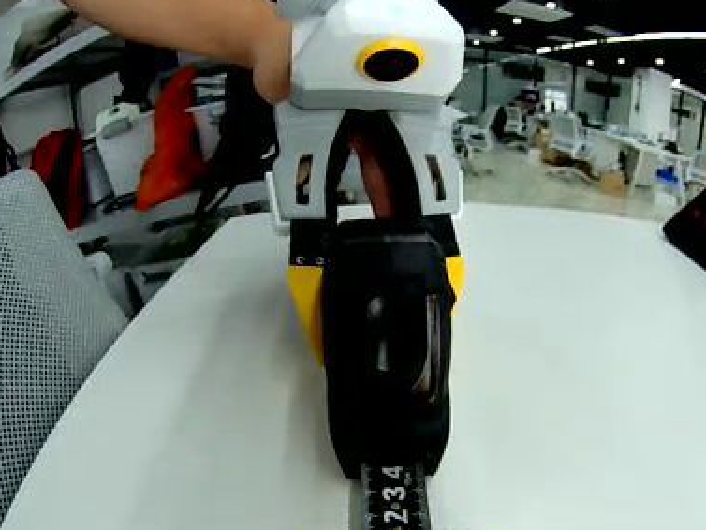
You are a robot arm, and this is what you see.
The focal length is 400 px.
(1) Compared with the blade near <396, 523>, is the spot at pixel <332, 208> closer to the camera? (Y/N)
Solution: N
(2) Estimate the camera's range to the spot at pixel <227, 225>. Round it.
Solution: Around 0.48 m
(3) Measure the blade near <396, 523> to the spot at pixel <515, 332>, straight line. Round it.
Solution: Around 0.16 m
